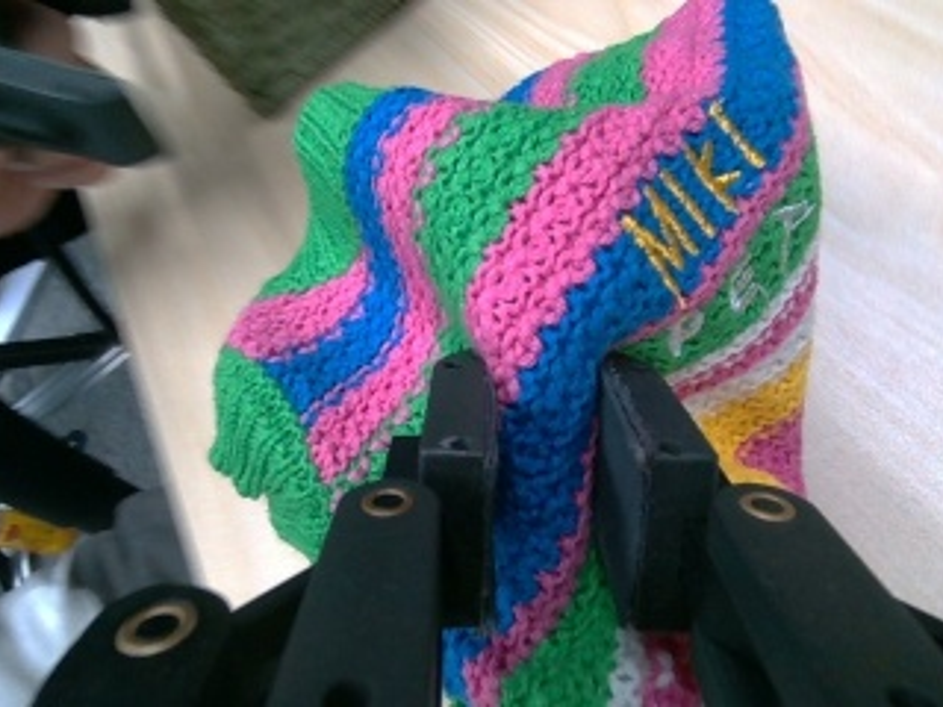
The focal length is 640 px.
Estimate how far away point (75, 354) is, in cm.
125.3
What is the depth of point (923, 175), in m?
0.176
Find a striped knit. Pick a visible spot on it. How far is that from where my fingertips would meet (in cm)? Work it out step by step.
Where the fingertips would meet: at (527, 390), depth ≈ 11.2 cm
Striped knit: at (558, 225), depth ≈ 8.7 cm
Ahead = object depth - fingertip depth = 8.7 - 11.2 = -2.5 cm
Right of the fingertips ≈ 0.2 cm
Down from the fingertips ≈ -2.4 cm
Total distance = √(ahead² + right² + down²) = √((-2.5)² + 0.2² + (-2.4)²) = 3.5 cm
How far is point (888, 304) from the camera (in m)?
0.167
